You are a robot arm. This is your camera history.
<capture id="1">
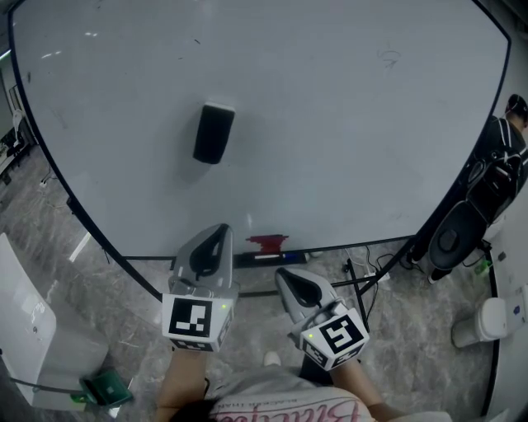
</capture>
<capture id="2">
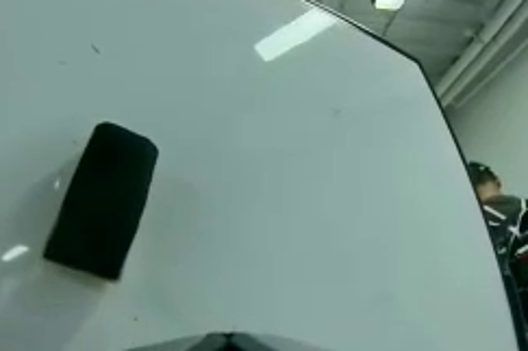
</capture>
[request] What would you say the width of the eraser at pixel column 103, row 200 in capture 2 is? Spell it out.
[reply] five centimetres
